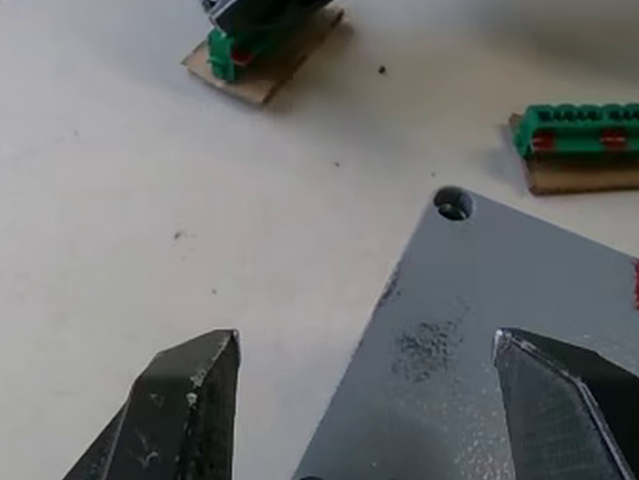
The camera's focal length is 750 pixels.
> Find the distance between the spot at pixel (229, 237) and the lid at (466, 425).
Around 95mm.
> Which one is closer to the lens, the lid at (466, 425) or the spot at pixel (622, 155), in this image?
The lid at (466, 425).
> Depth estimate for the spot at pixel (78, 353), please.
Around 174mm.
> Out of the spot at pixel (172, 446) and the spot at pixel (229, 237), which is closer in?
The spot at pixel (172, 446).
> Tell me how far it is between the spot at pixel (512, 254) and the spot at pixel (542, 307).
Around 12mm.
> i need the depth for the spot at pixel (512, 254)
Around 143mm.
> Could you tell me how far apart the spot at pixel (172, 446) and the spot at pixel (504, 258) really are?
Around 91mm.
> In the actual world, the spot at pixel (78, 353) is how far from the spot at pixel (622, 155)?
Around 161mm.
